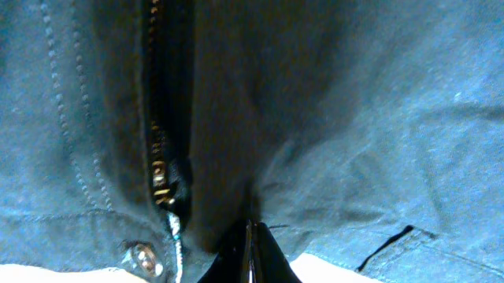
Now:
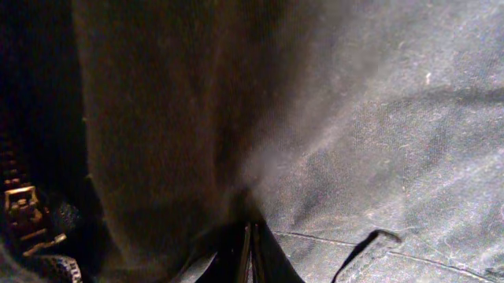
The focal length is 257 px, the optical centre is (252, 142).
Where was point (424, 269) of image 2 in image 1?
[455, 264]
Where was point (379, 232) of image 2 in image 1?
[413, 227]
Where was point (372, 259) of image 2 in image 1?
[405, 249]
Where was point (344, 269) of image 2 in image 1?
[376, 254]
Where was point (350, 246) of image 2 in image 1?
[386, 236]
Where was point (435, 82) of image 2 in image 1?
[463, 100]
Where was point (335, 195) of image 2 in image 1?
[372, 188]
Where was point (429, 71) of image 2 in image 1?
[458, 91]
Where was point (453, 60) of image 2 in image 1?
[481, 83]
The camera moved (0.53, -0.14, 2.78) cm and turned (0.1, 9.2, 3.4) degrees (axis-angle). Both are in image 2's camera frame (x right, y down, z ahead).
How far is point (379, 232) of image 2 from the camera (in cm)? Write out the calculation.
In image 1: (413, 227)
Lens distortion: small
Without the rotation = (413, 227) rotated by (-0.1, -9.2, -3.4) degrees = (365, 213)
Parallax in y = 213 − 232 = -19 px
Pixels from centre = 213 − 142 = 71 px
Depth = (focal length × move down − pixels from centre × move ahead) ÷ parallax = (257 × (-0.14) − 71 × 2.78) ÷ (-19) = (-35.98 − 197.38) ÷ (-19) = -233.36 ÷ (-19) = 12.3 cm
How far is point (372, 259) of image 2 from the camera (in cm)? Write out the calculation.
In image 1: (405, 249)
Lens distortion: small
Without the rotation = (405, 249) rotated by (-0.1, -9.2, -3.4) degrees = (359, 234)
Parallax in y = 234 − 259 = -25 px
Pixels from centre = 234 − 142 = 92 px
Depth = (focal length × move down − pixels from centre × move ahead) ÷ parallax = (257 × (-0.14) − 92 × 2.78) ÷ (-25) = (-35.98 − 255.76) ÷ (-25) = -291.74 ÷ (-25) = 11.7 cm
